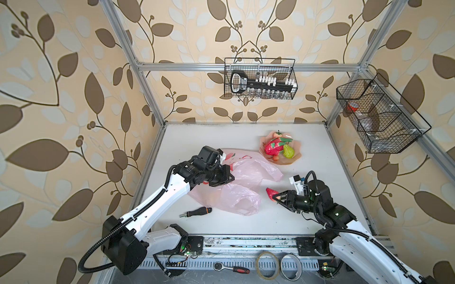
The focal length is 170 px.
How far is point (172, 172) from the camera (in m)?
0.528
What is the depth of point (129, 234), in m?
0.395
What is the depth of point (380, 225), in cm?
81.4
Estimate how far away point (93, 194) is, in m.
0.681
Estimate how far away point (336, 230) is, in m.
0.560
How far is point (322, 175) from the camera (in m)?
0.968
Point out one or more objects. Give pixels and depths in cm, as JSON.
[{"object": "black orange screwdriver", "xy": [202, 210], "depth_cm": 83.0}, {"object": "orange fruit plate", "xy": [263, 139], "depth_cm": 108.2}, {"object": "red-handled ratchet wrench", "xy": [219, 266], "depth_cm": 69.7}, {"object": "grey tape roll", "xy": [298, 272], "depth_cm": 69.2}, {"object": "pink dragon fruit toy", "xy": [274, 146], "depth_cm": 97.8}, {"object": "red-capped plastic bottle", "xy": [365, 122], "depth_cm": 72.0}]
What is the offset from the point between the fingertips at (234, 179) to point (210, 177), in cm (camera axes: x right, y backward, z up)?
-8.6, 12.8, 3.8
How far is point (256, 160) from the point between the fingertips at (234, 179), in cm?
16.1
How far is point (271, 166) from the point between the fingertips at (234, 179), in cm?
20.6
